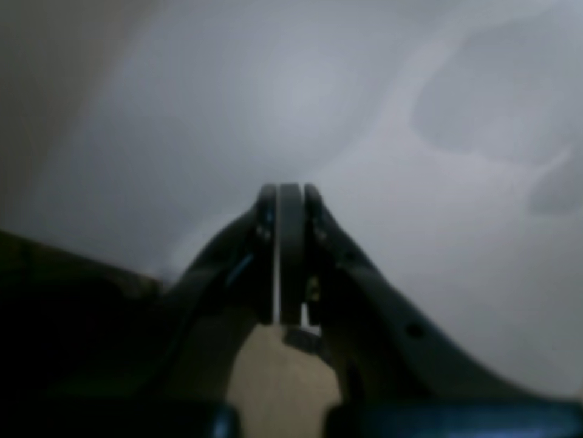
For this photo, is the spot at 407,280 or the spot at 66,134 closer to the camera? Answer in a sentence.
The spot at 407,280 is closest.
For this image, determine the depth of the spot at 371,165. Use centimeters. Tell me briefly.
Around 16.7 centimeters.
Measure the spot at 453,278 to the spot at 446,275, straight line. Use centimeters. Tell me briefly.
Looks like 0.3 centimeters.
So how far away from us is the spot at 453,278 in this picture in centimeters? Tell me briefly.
Looks like 15.6 centimeters.
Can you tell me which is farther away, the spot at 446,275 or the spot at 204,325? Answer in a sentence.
The spot at 446,275 is deeper.
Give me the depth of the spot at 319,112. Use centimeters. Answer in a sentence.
It's roughly 17.5 centimeters from the lens.
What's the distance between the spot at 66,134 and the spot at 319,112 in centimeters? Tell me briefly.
About 16.8 centimeters apart.
